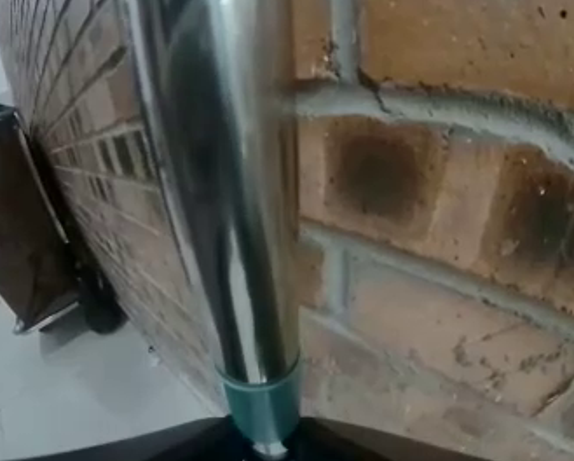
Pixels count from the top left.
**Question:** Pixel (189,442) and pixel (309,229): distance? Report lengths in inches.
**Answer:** Around 4.3 in

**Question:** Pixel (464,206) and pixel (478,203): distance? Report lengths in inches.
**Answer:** Around 0.2 in

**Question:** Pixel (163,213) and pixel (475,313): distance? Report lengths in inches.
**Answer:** Around 10.7 in

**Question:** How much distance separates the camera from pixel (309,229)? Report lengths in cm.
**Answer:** Around 13.8 cm

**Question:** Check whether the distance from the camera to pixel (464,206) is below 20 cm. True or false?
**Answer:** True

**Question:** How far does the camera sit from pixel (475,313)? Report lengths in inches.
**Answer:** Around 3.6 in

